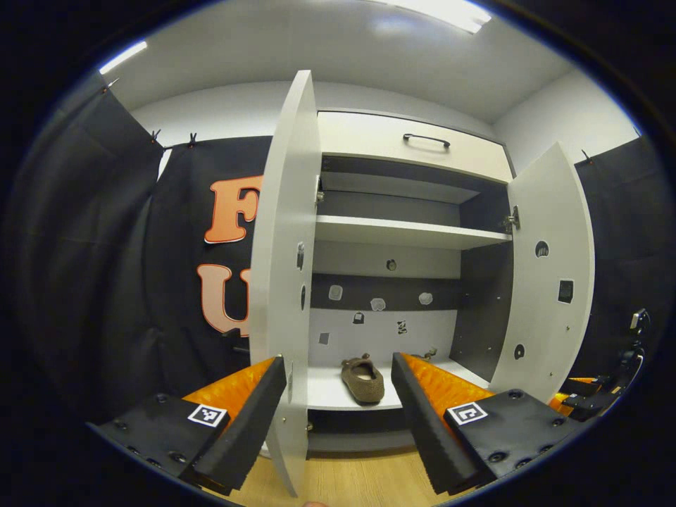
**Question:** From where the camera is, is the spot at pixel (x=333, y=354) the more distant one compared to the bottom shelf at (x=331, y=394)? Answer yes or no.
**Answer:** yes

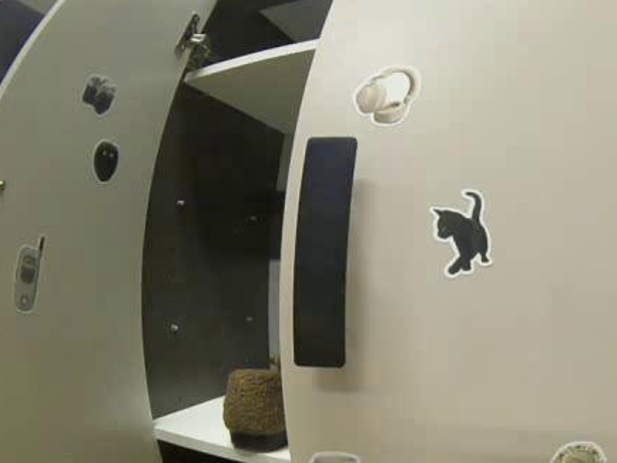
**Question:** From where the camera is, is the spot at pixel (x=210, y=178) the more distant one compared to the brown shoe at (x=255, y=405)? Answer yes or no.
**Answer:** yes

